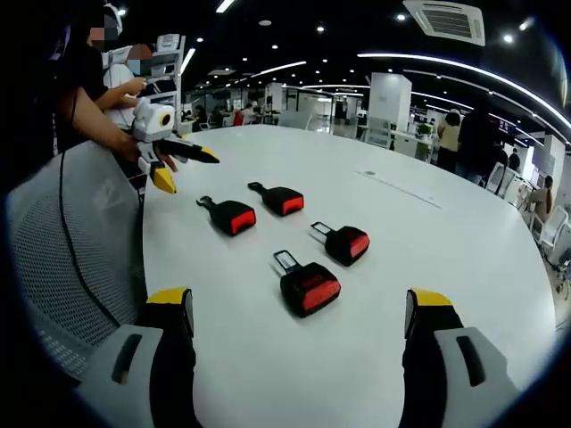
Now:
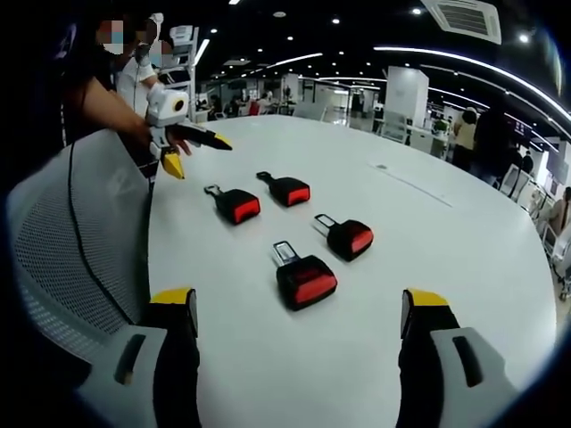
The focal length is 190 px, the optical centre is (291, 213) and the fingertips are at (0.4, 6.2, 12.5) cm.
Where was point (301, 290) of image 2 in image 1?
[308, 297]
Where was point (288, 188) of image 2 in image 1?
[282, 198]
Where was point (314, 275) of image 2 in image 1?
[319, 282]
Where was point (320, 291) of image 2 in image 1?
[326, 296]
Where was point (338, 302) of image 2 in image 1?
[342, 307]
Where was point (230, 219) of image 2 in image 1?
[226, 231]
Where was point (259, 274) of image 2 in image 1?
[260, 284]
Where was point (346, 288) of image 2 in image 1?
[348, 292]
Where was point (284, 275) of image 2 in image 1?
[289, 284]
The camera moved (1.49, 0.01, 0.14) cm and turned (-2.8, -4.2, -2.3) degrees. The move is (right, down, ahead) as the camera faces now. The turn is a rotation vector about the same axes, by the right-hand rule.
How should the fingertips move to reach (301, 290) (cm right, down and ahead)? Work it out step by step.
Same point in image 1: (308, 297)
Lens distortion: small
With the camera's turn undone = (308, 297) rotated by (2.8, 4.2, 2.3) degrees = (318, 288)
Disparity in x = 318 - 301 = 17 px
Pixels from centre = 318 - 291 = 27 px
Depth = (focal length * move right - pixels from centre * move ahead) / disparity = (190 * 1.49 - 27 * 0.14) / 17 = (283.1 - 3.78) / 17 = 279.32 / 17 = 16.4 cm
Right of the camera ~ 0.9 cm
Down from the camera ~ 7.1 cm
Offset = (right, down, depth) - fingertips = (0.9, 7.1, 16.4) - (0.4, 6.2, 12.5) = (0.5, 0.9, 3.9) cm
Would the fingertips close on that exact spot? no
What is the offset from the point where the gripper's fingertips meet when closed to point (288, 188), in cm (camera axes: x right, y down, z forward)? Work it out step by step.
Same point in image 1: (282, 198)
Lens distortion: small
With the camera's turn undone = (282, 198) rotated by (2.8, 4.2, 2.3) degrees = (297, 189)
Disparity in x = 297 - 288 = 9 px, too small to triangulate
Depth by eye ~ 32.8 cm
Right of the camera = (x - centre x) * depth / focal length = (288 - 291) * 32.8 / 190 = -0.5 cm
Down from the camera = (y - centre y) * depth / focal length = (188 - 213) * 32.8 / 190 = -4.3 cm
Offset = (right, down, depth) - fingertips = (-0.5, -4.3, 32.8) - (0.4, 6.2, 12.5) = (-0.9, -10.5, 20.3) cm
Would the fingertips close on that exact spot? no
